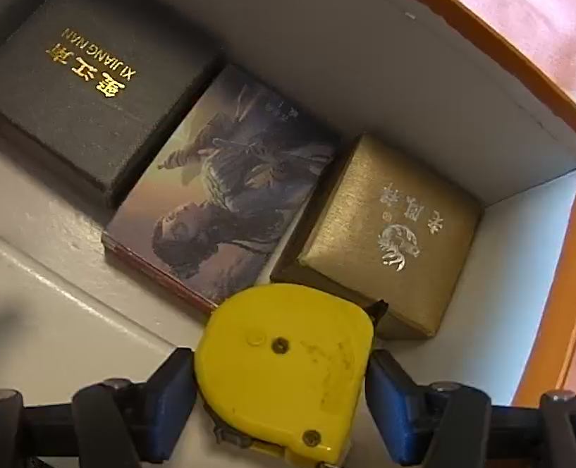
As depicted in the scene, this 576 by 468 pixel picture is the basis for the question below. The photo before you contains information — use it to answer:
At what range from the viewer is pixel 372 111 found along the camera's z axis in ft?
0.626

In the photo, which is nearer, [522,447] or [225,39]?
[522,447]

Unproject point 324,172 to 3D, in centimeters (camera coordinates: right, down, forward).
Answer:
(1.5, -2.5, 21.1)

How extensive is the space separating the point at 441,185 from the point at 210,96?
0.319ft

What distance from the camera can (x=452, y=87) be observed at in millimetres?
159

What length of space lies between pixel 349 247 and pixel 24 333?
0.118m

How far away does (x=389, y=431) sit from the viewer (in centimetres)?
11.2

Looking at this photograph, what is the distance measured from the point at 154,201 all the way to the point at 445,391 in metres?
0.130

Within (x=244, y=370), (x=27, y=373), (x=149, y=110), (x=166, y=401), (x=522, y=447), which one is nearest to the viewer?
(x=522, y=447)

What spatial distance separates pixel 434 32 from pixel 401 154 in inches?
2.38

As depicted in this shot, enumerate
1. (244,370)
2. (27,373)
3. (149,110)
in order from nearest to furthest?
(244,370) → (27,373) → (149,110)

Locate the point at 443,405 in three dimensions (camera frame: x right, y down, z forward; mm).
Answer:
(31, 34, 99)

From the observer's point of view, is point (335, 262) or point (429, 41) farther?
point (335, 262)

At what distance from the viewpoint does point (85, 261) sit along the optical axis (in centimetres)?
19.3

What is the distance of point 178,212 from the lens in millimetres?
193

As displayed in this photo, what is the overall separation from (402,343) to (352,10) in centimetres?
12.6

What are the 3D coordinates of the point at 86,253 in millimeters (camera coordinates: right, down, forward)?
(-78, 7, 194)

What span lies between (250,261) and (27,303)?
0.083 meters

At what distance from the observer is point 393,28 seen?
0.151 m

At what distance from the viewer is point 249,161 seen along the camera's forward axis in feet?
0.668

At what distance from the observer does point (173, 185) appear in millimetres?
195

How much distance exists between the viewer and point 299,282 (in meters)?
0.191

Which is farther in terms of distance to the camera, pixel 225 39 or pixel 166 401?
pixel 225 39
